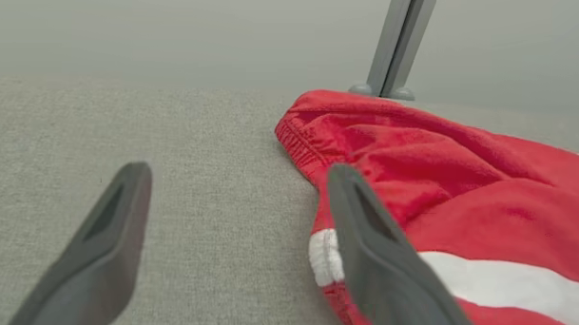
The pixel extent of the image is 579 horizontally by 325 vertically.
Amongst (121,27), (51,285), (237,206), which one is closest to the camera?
(51,285)

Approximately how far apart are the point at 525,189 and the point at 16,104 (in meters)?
0.356

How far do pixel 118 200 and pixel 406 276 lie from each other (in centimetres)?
5.5

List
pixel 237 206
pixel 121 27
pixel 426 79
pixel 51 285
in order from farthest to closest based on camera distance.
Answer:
pixel 426 79
pixel 121 27
pixel 237 206
pixel 51 285

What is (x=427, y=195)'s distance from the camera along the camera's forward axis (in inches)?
9.86

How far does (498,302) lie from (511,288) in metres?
0.012

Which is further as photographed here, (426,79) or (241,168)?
(426,79)

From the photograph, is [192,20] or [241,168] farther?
[192,20]

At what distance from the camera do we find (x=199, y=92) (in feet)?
1.362

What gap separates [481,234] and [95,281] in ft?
0.654

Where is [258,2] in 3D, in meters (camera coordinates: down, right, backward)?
(-0.233, -0.045, -0.664)

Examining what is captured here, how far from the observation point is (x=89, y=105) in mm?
363

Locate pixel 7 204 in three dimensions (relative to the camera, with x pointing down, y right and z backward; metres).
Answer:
(0.024, -0.159, -0.251)

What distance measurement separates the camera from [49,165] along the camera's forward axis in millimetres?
284

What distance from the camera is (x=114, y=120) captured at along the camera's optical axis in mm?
344

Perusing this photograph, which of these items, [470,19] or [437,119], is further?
[470,19]

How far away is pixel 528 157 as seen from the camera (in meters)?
0.296

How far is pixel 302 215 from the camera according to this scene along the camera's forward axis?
11.06 inches

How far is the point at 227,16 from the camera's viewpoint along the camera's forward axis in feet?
2.199

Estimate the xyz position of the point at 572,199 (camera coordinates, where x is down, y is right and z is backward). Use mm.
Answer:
(18, 142, -244)

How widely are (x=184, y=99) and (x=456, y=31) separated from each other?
1.663 ft

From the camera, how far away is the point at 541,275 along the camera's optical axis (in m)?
0.221

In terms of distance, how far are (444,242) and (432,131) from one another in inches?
3.46
